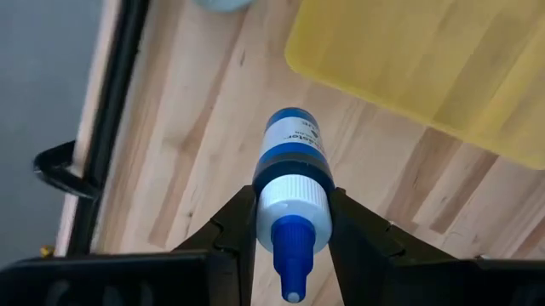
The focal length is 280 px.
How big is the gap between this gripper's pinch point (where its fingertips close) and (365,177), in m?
0.230

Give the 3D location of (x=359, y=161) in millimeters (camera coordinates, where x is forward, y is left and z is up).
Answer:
(314, -97, -6)

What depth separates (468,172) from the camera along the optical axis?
0.310m

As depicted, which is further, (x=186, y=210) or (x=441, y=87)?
(x=186, y=210)

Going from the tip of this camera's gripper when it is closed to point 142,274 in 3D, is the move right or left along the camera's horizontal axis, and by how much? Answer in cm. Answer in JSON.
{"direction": "left", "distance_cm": 2.7}

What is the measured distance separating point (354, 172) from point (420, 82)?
11.8 centimetres

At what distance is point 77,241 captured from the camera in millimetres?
372

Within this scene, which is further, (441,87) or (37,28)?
(37,28)

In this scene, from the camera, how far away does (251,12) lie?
27.8 cm

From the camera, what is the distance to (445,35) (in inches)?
10.88

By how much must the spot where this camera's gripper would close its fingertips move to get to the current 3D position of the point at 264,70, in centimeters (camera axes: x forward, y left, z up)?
(18.3, 2.1, 11.0)

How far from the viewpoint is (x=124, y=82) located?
1.006 feet

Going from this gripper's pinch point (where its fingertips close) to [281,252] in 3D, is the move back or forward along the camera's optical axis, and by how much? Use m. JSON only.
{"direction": "back", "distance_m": 0.028}

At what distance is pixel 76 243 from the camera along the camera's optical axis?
0.372m

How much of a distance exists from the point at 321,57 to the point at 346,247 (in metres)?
0.247

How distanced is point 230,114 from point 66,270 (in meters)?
0.282

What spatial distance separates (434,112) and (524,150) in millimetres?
113

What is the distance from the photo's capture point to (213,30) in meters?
0.286

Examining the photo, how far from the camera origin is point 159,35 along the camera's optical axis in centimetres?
29.3

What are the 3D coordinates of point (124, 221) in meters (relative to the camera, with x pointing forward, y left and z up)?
(0.369, 0.202, -0.088)

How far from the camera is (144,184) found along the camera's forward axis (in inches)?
13.79

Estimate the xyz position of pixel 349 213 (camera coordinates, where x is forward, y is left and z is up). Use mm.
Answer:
(80, -22, -17)

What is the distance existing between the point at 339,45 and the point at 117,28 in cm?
23.4

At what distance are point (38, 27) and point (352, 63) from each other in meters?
1.357

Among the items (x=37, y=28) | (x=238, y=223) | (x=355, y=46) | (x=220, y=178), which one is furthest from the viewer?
(x=37, y=28)

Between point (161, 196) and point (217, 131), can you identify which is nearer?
point (217, 131)

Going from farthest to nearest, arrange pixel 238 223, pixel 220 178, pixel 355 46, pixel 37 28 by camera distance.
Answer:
1. pixel 37 28
2. pixel 220 178
3. pixel 355 46
4. pixel 238 223
